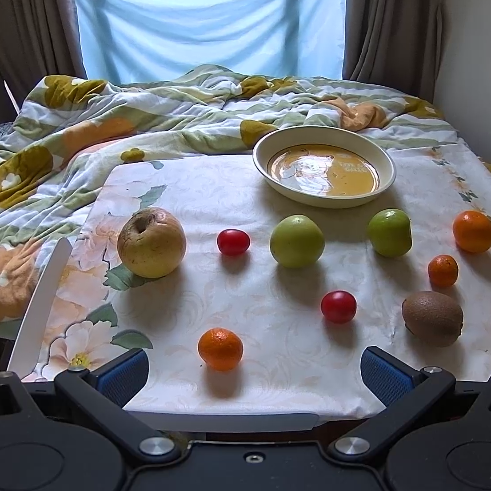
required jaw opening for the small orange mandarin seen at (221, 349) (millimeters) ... 37
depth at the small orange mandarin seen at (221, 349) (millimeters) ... 256
